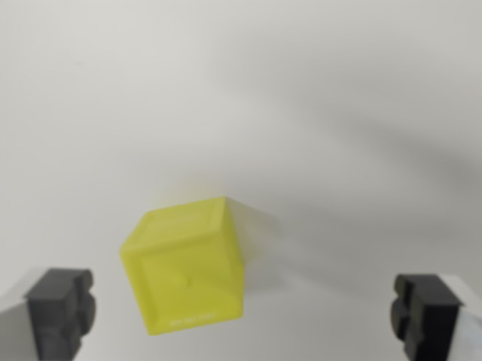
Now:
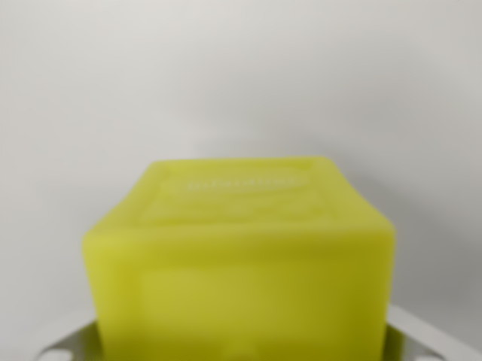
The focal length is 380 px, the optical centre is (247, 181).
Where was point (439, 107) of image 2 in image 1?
[312, 164]
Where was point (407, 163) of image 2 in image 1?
[302, 204]
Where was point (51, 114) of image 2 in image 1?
[57, 216]
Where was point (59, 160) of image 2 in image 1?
[68, 244]
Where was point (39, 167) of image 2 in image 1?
[56, 250]
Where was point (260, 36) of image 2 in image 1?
[181, 142]
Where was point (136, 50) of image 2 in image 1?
[103, 166]
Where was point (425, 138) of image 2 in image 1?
[309, 185]
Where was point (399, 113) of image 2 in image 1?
[286, 172]
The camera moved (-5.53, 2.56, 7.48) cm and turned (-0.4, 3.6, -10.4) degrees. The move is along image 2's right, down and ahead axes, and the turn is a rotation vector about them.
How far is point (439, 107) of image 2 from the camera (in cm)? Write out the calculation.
Match in image 1: (312, 164)
Lens distortion: small
Without the rotation = (312, 164) rotated by (0.4, -3.6, 10.4) degrees = (290, 171)
Disparity in x = 290 − 439 = -149 px
Pixels from centre = 290 − 247 = 43 px
Depth = (focal length × move right − pixels from centre × move ahead) ÷ disparity = (380 × (-5.53) − 43 × 7.48) ÷ (-149) = (-2101.4 − 321.64) ÷ (-149) = -2423.04 ÷ (-149) = 16.3 cm
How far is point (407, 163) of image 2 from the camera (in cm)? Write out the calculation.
Match in image 1: (302, 204)
Lens distortion: small
Without the rotation = (302, 204) rotated by (0.4, -3.6, 10.4) degrees = (273, 209)
Disparity in x = 273 − 407 = -134 px
Pixels from centre = 273 − 247 = 26 px
Depth = (focal length × move right − pixels from centre × move ahead) ÷ disparity = (380 × (-5.53) − 26 × 7.48) ÷ (-134) = (-2101.4 − 194.48) ÷ (-134) = -2295.88 ÷ (-134) = 17.1 cm
